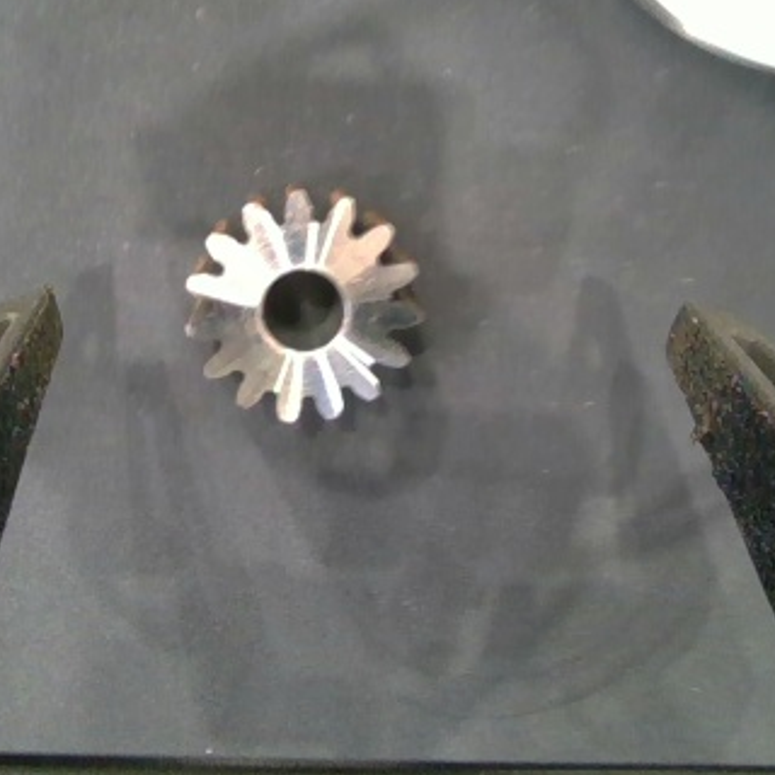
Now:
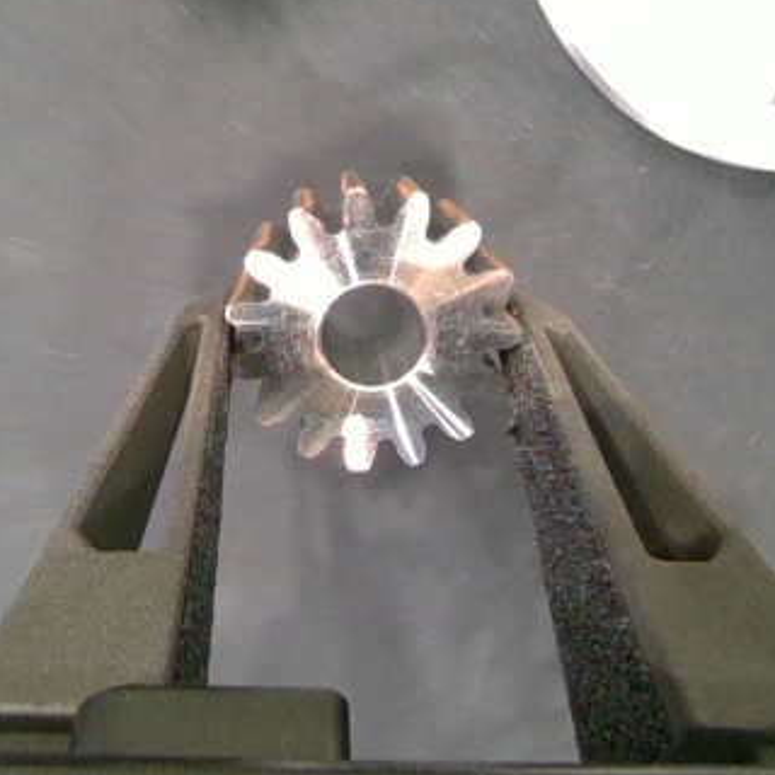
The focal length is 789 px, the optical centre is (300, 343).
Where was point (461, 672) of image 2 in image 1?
[442, 632]
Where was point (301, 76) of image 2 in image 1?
out of view
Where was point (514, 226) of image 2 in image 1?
[513, 137]
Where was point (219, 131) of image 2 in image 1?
[172, 18]
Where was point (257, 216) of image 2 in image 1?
[218, 121]
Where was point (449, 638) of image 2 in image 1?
[430, 596]
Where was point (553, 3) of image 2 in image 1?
out of view
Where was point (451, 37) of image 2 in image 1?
out of view
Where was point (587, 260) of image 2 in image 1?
[595, 177]
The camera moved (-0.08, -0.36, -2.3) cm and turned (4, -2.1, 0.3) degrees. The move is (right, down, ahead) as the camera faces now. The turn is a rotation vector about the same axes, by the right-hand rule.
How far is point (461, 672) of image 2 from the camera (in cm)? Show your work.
Same point in image 1: (442, 632)
Lens distortion: small
With the camera's turn undone = (442, 632) rotated by (-4, 2.1, -0.3) degrees = (478, 698)
Disparity in y = 698 - 672 = 26 px
Pixels from centre = 698 - 343 = 355 px
Depth = (focal length * move down - pixels from centre * move ahead) / disparity = (789 * (-0.36) - 355 * (-2.3)) / 26 = (-284.04 - (-816.5)) / 26 = 532.46 / 26 = 20.5 cm
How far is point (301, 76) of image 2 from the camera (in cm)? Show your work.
Same point in image 1: out of view, so can't triangulate
Estimated depth ~ 17.7 cm
